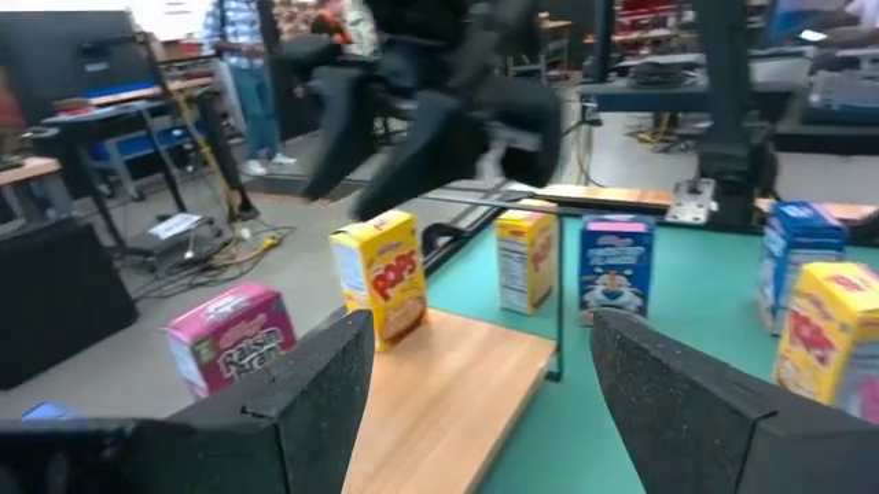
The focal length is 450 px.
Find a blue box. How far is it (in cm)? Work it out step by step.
Position in the image: (618, 233)
Edge pixels: (580, 270), (650, 270)
Size in the image = 650 - 580 = 70 px
Physical size ≈ 6.9 cm
Depth = focal length * physical size / size in the image = 450 * 6.9 / 70 = 44.4 cm
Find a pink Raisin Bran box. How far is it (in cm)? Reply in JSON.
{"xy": [234, 334], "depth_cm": 30.1}
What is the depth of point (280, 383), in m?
0.068
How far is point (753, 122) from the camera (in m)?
0.560
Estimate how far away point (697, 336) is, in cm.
46.5
